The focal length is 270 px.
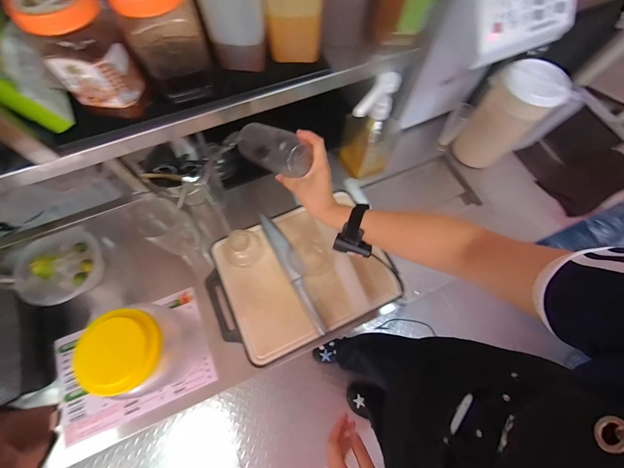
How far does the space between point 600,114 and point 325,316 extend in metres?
1.058

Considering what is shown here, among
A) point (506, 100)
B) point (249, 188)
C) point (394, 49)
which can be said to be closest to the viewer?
point (394, 49)

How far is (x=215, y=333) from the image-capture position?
1.914 ft

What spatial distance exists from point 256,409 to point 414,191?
1.138 m

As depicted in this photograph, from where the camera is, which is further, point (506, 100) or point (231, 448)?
point (231, 448)

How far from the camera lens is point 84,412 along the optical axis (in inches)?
21.35

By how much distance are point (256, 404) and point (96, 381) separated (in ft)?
3.279

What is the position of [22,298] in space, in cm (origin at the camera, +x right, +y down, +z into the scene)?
(-57.8, 12.8, 54.5)

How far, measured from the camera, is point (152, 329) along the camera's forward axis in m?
0.434

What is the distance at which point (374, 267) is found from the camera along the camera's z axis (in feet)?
2.051

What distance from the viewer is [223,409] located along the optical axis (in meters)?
1.203

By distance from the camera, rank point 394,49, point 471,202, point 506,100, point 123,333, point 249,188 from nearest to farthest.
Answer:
point 123,333 < point 394,49 < point 506,100 < point 471,202 < point 249,188

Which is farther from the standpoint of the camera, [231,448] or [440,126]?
[231,448]

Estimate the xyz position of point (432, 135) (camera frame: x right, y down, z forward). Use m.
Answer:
(0.349, -0.285, 0.789)

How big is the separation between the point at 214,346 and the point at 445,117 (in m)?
0.822

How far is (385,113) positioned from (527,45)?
0.904 feet

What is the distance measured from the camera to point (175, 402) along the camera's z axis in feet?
1.806

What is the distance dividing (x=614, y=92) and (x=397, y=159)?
120.2 centimetres

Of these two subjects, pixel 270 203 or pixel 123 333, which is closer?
pixel 123 333

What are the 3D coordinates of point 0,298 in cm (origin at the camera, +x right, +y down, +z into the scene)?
(-62.4, 12.9, 54.6)

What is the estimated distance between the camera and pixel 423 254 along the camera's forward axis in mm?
394

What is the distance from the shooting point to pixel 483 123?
64.8 centimetres

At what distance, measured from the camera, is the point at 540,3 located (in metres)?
0.486
